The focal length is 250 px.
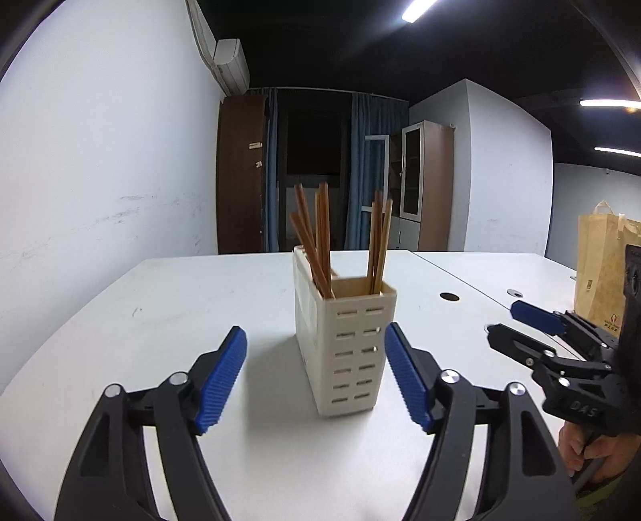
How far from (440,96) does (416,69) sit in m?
0.443

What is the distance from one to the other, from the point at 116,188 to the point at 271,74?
9.144 ft

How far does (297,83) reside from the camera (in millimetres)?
2712

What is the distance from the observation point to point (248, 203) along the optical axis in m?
2.333

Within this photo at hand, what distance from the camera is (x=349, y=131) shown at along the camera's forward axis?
10.299 ft

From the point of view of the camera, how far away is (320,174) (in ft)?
11.558

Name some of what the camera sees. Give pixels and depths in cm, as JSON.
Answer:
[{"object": "slotted holder", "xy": [346, 344], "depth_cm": 23.4}]

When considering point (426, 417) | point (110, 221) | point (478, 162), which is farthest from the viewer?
point (478, 162)

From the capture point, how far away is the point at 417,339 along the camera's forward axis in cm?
43.5

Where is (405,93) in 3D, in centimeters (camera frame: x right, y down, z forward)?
(125.4, -253.1, 273.7)

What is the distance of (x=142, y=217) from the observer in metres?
0.932

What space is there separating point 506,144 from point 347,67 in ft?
6.803

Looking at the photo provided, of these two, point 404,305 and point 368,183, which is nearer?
point 404,305

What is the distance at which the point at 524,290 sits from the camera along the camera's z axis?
0.661m

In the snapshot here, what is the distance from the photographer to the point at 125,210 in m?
0.786

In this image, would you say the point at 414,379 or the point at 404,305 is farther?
the point at 404,305

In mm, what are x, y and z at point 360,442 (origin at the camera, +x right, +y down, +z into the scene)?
(49, 200, 231)

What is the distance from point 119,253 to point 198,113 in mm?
1389
